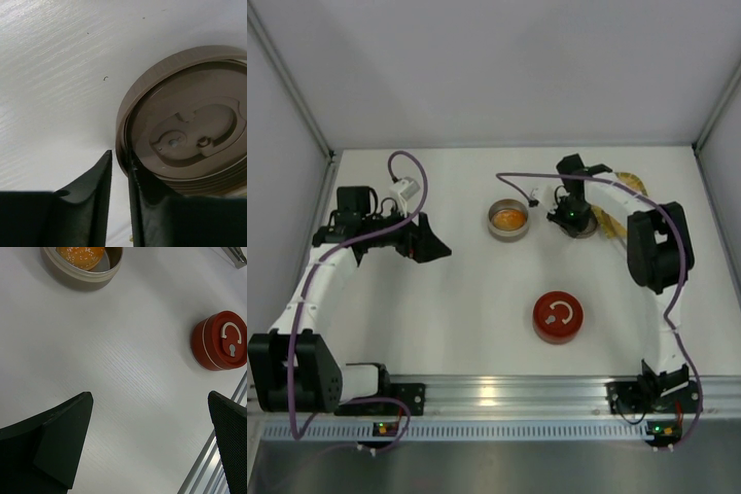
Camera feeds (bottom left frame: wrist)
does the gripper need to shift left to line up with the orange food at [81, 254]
Yes.
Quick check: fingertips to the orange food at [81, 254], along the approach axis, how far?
8.7 inches.
